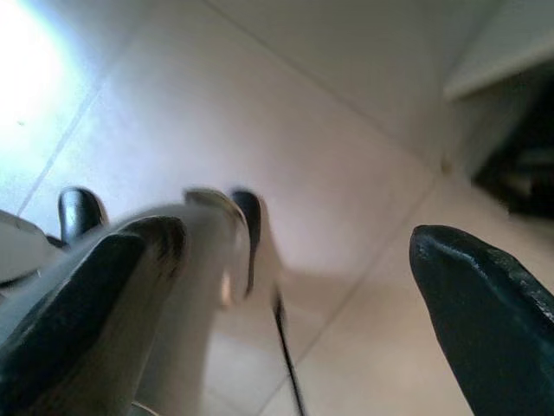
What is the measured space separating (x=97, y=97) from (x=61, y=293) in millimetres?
609

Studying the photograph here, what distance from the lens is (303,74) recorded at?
56.1cm

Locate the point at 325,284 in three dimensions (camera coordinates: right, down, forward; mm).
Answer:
(85, 142, 617)

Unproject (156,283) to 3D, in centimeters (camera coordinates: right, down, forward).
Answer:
(-2.9, 1.9, 8.4)

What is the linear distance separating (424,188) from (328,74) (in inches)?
9.68

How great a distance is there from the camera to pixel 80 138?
0.59 m

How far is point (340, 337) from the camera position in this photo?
629 mm

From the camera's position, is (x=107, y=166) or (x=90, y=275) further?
(x=107, y=166)

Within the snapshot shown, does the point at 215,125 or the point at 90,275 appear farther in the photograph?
the point at 215,125

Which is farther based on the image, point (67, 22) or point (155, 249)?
point (67, 22)

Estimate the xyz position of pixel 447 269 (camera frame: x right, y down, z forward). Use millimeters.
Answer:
(40, 15, 81)

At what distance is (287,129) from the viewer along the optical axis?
57.7 cm

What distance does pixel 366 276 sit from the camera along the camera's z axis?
613 mm

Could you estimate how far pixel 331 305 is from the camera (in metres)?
0.62

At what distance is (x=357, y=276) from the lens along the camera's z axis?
61.3 cm

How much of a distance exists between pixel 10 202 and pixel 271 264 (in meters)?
0.47

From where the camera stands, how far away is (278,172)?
1.934ft

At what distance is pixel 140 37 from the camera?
56.3 centimetres

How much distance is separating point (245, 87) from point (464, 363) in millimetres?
549

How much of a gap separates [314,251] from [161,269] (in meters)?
0.53

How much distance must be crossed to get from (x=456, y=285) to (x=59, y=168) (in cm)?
67.1
